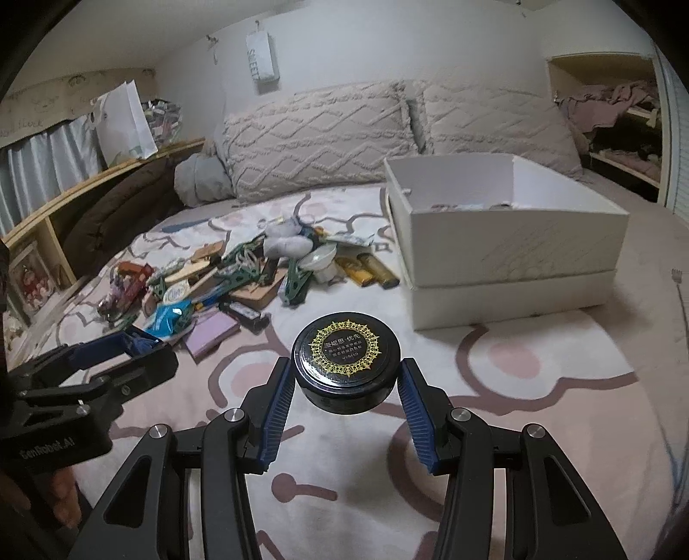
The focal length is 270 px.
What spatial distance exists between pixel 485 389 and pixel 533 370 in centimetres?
4.9

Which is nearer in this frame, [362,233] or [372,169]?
[362,233]

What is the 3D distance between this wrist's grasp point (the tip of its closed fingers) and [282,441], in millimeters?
91

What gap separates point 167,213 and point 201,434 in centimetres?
114.8

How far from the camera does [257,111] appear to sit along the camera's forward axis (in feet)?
2.439

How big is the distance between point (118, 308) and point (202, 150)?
124.1 centimetres

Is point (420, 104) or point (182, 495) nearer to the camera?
point (182, 495)

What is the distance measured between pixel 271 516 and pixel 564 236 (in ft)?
1.029

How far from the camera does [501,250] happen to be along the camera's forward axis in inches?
7.58

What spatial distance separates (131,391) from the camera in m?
0.088

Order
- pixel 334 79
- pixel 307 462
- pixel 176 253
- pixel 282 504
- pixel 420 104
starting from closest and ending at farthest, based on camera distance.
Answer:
pixel 282 504, pixel 307 462, pixel 176 253, pixel 420 104, pixel 334 79

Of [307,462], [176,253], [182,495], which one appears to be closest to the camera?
[182,495]

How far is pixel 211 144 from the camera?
90.5 centimetres

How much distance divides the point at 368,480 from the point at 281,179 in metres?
0.871

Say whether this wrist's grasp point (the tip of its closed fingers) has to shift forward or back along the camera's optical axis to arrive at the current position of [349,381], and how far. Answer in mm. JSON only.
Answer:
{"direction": "back", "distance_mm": 30}

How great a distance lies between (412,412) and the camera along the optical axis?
9.3 centimetres

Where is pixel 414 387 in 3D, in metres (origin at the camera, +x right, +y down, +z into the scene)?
(0.025, 0.035, 0.094)

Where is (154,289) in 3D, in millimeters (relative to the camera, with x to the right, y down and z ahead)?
(-328, -13, 368)

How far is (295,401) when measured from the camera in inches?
7.78

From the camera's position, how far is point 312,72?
36.93 inches

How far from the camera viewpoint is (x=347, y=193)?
1.755 ft

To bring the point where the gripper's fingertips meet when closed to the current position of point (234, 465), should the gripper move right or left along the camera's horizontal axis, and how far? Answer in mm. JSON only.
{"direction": "left", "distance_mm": 31}

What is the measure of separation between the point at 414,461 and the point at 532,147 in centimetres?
103.0

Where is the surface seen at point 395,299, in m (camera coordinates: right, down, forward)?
(0.053, 0.003, 0.288)

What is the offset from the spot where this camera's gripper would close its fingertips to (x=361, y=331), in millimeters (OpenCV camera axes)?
(5, -21, -9)

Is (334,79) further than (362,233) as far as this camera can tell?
Yes

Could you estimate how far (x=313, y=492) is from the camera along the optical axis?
0.433 ft
